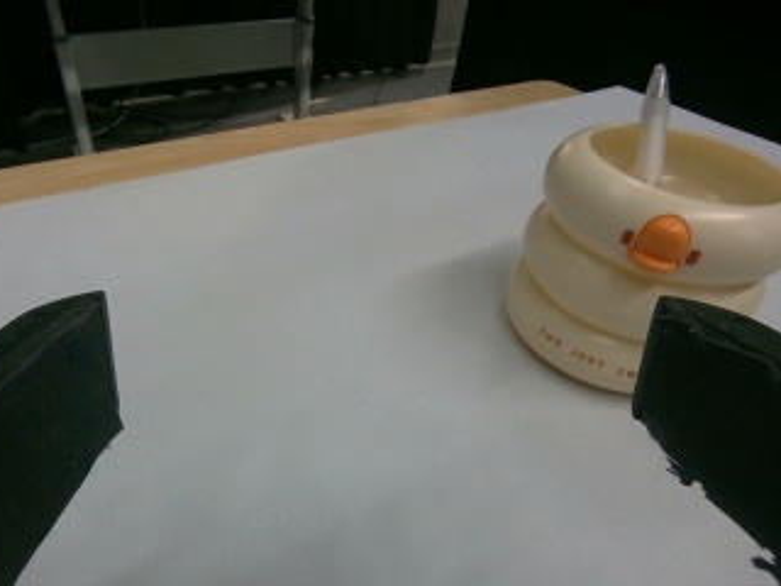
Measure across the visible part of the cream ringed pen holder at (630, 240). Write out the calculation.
Real span ≈ 12.7 cm
Opposite edges: (616, 388), (700, 135)
Apparent span = √((700 − 616)² + (388 − 135)²) = 267 px
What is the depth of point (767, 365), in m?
0.07
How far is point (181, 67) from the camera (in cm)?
163.0
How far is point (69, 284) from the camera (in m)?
0.29
